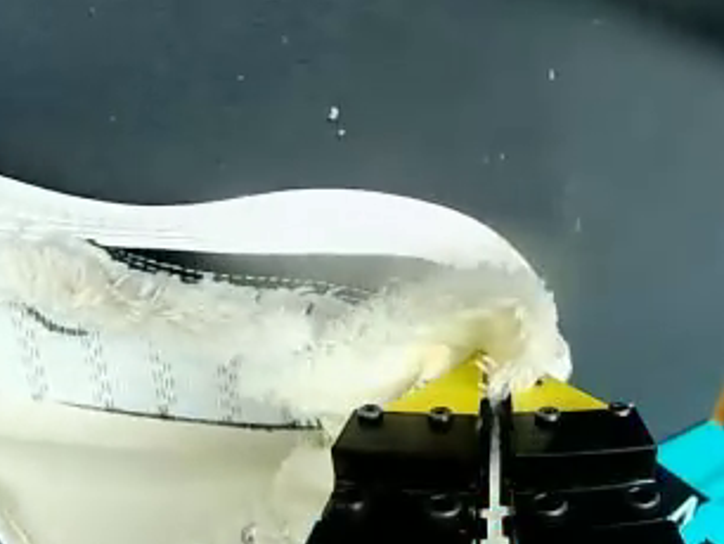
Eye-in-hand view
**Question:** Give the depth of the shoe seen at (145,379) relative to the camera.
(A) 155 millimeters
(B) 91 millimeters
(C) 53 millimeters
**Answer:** (A)

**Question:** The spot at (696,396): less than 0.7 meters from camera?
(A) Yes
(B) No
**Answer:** (A)

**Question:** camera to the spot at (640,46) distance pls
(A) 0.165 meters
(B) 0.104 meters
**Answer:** (A)

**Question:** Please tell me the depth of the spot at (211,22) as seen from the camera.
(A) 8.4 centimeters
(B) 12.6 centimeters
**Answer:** (B)

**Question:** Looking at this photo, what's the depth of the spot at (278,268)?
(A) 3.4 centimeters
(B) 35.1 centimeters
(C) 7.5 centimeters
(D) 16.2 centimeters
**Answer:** (D)

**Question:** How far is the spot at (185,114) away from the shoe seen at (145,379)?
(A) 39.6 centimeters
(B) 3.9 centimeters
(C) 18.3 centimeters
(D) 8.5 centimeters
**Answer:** (D)

